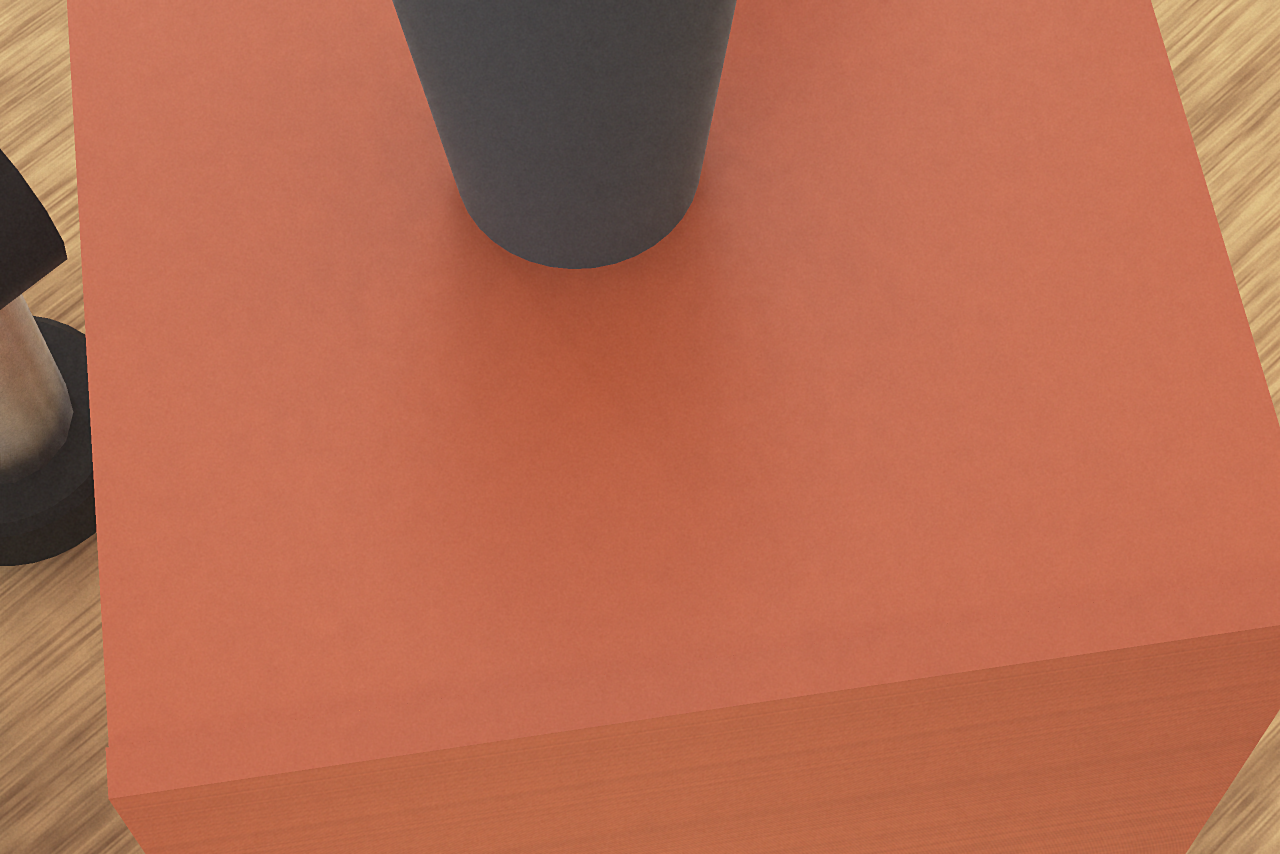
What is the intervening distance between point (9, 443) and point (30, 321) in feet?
0.17

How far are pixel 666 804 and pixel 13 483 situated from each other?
1.670ft

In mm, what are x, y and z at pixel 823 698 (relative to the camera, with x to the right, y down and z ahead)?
(34, 51, 451)

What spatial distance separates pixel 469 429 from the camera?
1.557 feet

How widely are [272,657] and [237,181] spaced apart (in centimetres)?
10.6

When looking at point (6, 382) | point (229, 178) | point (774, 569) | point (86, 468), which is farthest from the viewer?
point (86, 468)

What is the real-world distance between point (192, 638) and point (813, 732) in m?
0.12

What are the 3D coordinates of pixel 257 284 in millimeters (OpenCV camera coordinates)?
(-77, -29, 490)

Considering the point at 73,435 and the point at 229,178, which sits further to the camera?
the point at 73,435

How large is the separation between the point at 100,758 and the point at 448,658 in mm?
506

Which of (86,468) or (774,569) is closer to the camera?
(774,569)

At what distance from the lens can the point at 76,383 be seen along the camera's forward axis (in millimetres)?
955

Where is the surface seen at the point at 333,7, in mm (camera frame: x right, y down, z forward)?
(-66, -90, 520)

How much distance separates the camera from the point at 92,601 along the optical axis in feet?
3.12

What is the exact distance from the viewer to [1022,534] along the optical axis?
0.46m

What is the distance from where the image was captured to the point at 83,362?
3.147ft

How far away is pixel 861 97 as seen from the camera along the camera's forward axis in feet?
1.67

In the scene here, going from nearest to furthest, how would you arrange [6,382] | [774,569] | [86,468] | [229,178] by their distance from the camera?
1. [774,569]
2. [229,178]
3. [6,382]
4. [86,468]

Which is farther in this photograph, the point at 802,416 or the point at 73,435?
the point at 73,435

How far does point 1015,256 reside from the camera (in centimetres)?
49.0

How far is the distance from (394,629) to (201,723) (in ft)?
0.13

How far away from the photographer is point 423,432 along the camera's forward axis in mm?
474

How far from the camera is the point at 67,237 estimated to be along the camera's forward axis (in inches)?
40.39
